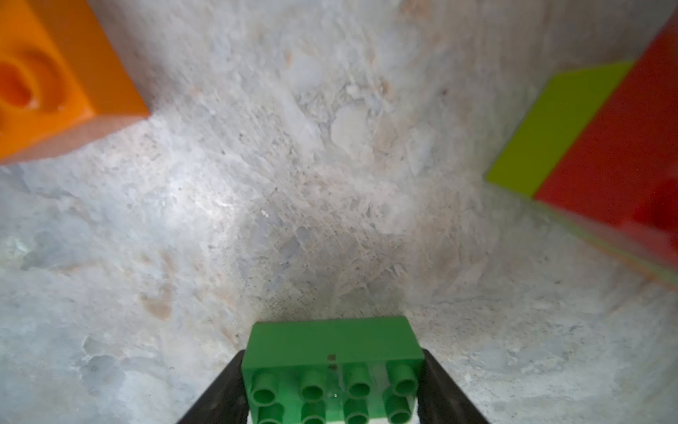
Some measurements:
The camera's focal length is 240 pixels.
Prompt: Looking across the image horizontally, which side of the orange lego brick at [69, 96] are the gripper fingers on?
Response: right

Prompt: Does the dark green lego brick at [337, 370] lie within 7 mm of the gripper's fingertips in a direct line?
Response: no

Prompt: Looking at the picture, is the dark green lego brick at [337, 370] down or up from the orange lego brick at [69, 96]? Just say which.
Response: down

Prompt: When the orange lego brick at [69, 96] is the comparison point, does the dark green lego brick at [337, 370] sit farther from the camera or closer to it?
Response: farther

